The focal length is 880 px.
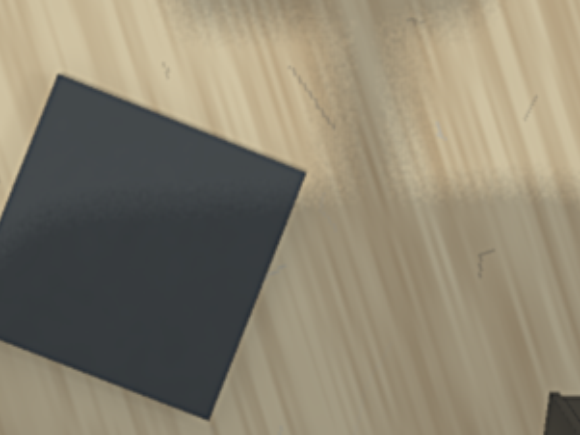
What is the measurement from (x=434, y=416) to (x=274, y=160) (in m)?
0.065

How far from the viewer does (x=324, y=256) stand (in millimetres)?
192

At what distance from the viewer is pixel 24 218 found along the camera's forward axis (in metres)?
0.179

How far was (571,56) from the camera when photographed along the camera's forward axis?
199 millimetres

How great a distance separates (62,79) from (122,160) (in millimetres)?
21

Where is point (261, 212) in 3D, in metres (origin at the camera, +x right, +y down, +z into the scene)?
(-0.006, -0.001, 0.187)

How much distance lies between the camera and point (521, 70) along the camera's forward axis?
0.649ft

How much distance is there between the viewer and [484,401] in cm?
19.8

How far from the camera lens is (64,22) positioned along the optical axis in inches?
7.20

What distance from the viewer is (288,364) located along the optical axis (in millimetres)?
191

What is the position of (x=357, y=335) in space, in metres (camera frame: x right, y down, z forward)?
(0.014, 0.025, 0.193)

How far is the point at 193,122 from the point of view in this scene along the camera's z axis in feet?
0.615
